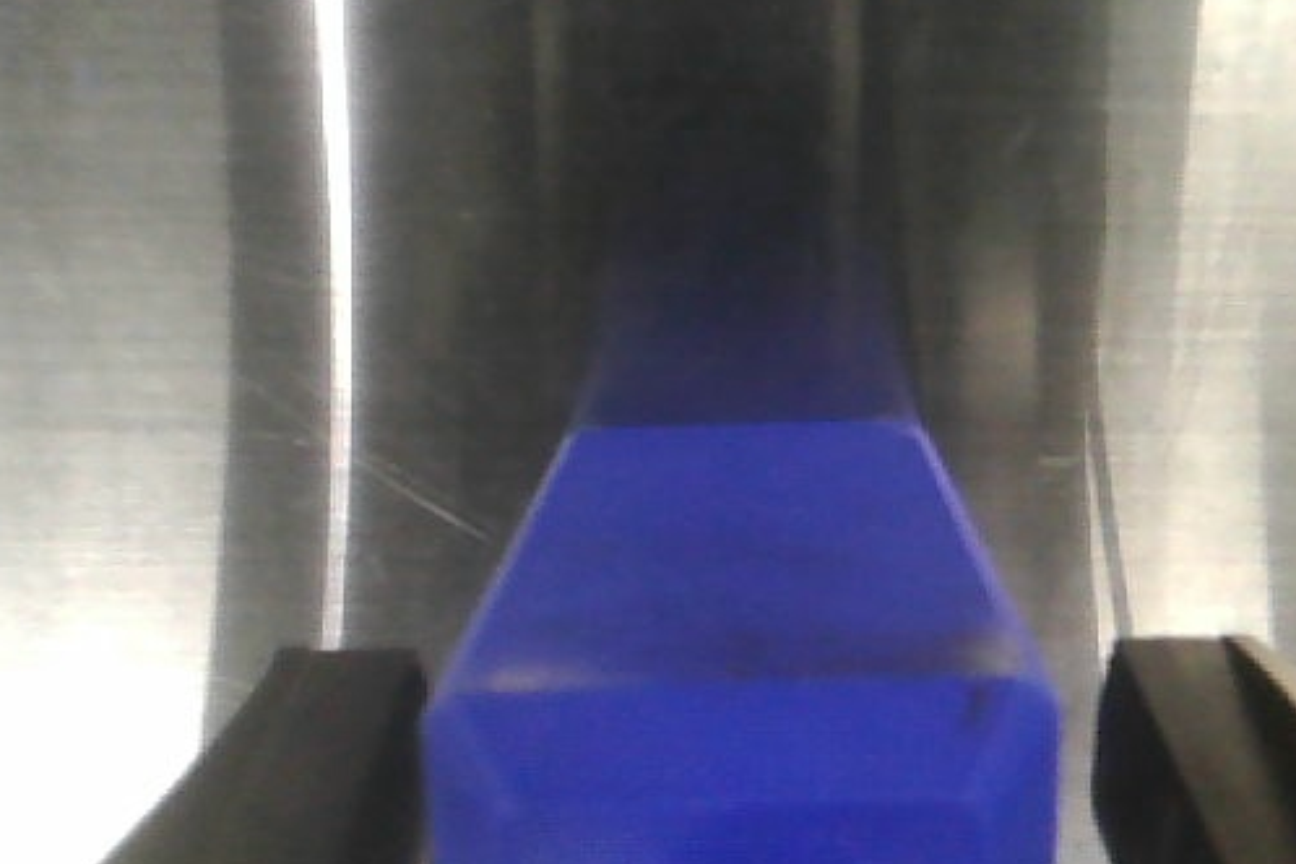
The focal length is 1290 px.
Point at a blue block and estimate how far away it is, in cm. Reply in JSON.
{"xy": [742, 722], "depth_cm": 9.1}
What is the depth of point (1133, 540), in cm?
16.4
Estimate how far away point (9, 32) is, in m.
0.149
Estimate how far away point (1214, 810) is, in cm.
8.9
